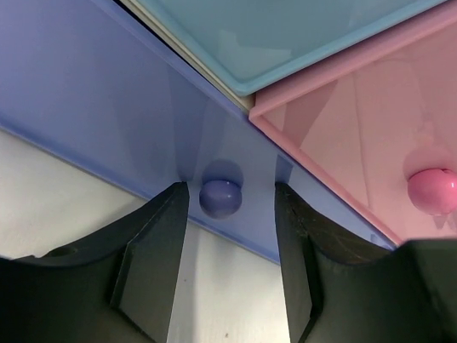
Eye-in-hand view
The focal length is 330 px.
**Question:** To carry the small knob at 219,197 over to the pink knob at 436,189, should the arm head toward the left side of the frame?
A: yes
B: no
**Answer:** B

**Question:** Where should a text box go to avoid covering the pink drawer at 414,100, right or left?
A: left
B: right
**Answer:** A

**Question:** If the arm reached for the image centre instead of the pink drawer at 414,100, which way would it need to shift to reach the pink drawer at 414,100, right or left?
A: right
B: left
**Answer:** A

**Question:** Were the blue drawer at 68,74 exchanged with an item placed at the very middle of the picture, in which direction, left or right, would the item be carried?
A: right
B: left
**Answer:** B

